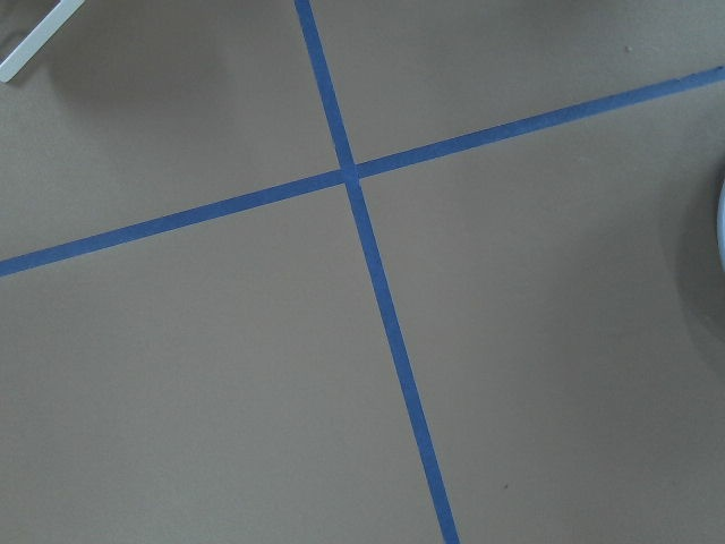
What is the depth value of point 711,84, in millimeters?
Around 368 millimeters.
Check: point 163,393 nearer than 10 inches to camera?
No.
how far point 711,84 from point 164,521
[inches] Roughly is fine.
Around 19 inches.
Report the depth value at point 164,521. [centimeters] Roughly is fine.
Around 36 centimeters.
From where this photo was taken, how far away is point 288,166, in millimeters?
Around 361 millimeters.
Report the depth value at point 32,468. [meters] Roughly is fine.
Around 0.36 meters.
